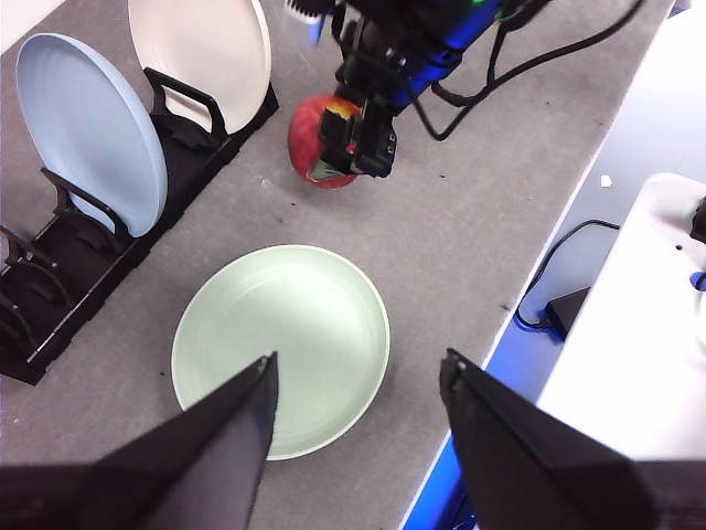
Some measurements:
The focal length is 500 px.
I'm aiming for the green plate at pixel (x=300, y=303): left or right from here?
Looks like left.
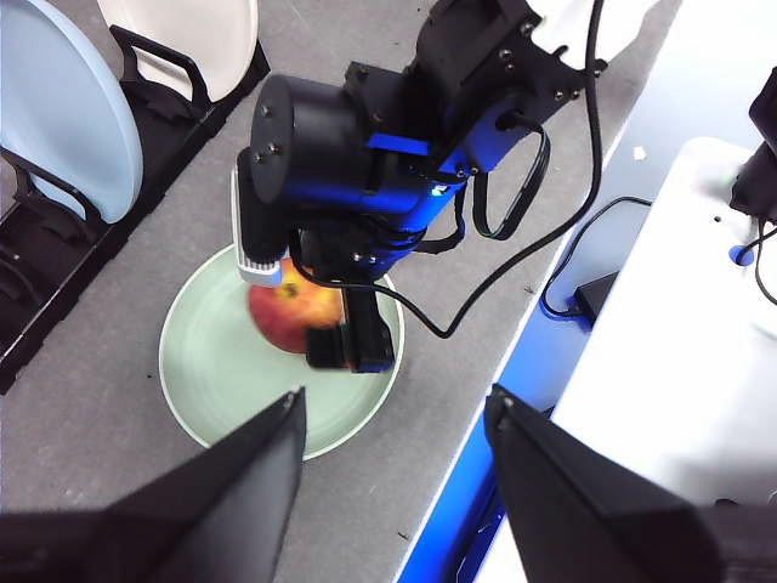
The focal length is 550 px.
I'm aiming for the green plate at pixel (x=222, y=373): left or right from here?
Looks like left.
